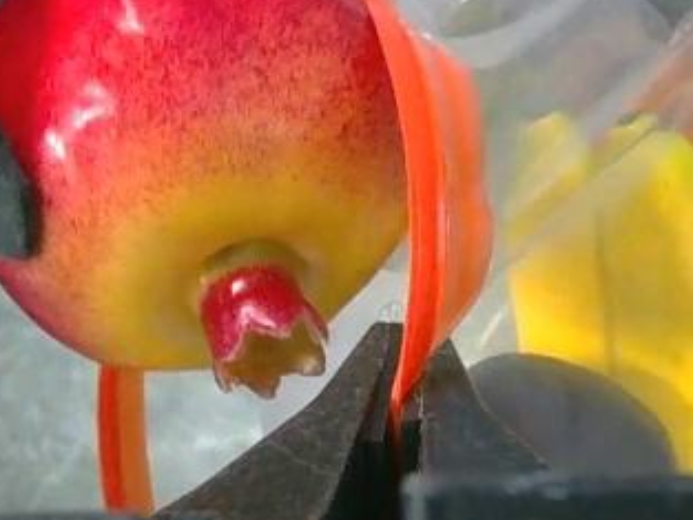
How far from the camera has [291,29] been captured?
0.441 feet

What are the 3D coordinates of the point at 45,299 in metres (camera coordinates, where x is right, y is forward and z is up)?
(-0.042, 0.142, -0.006)

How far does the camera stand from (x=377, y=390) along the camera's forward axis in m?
0.11

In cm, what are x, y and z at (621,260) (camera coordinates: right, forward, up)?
(6.3, 21.5, 0.0)

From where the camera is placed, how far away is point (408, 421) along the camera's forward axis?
104mm

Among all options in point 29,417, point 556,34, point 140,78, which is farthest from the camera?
point 29,417

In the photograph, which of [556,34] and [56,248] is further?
[556,34]

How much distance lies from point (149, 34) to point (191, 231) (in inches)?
1.05

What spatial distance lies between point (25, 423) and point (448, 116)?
0.39 m

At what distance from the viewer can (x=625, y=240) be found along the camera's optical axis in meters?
0.21

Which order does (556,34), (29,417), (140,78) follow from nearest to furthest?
(140,78)
(556,34)
(29,417)

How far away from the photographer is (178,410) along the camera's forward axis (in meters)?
0.44

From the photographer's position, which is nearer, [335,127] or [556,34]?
[335,127]

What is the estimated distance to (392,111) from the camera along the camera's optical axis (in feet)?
0.46

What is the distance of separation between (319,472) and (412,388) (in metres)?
0.03

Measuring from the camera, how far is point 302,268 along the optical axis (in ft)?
0.46

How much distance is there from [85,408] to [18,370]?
0.05 m

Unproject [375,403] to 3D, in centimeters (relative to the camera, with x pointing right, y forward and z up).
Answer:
(0.3, 10.8, -1.6)

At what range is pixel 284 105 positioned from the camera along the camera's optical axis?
0.13 meters

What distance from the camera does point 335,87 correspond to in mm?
136

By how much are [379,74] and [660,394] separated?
115 millimetres

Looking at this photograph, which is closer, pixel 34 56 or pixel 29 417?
pixel 34 56
